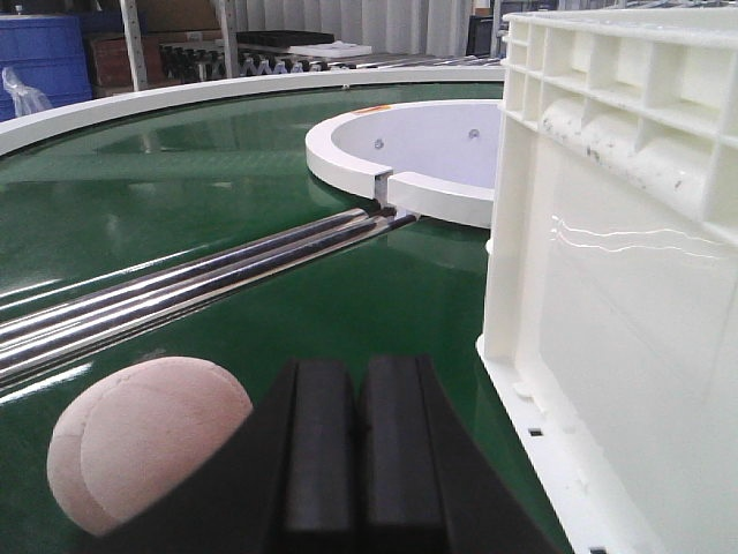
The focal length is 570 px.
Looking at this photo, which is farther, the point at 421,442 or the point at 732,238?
the point at 732,238

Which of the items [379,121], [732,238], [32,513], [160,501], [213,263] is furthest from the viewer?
[379,121]

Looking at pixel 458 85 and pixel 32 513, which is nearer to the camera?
pixel 32 513

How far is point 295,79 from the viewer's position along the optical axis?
149.4cm

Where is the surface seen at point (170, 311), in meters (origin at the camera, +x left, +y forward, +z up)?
(0.153, 0.475, -0.049)

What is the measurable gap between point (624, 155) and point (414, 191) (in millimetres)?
416

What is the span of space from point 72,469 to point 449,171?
899 millimetres

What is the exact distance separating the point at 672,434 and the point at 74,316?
1.414 feet

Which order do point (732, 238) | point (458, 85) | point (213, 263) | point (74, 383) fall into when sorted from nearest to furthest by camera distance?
point (732, 238) < point (74, 383) < point (213, 263) < point (458, 85)

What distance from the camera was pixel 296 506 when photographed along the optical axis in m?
0.075

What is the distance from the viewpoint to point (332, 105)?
50.78 inches

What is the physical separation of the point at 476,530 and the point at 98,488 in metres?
0.223

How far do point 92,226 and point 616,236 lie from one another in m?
0.575

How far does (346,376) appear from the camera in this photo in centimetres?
10.3

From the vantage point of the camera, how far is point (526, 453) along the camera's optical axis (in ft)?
1.043

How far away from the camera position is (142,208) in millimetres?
703

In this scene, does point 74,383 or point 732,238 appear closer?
point 732,238

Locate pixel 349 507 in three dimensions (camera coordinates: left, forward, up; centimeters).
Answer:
(0.1, 7.6, -3.4)

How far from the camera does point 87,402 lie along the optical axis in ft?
0.859

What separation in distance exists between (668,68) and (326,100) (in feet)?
3.944

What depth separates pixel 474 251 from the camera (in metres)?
0.560

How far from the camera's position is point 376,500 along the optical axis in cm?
7.7

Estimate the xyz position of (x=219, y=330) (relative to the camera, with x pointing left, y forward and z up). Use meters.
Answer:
(0.106, 0.446, -0.061)
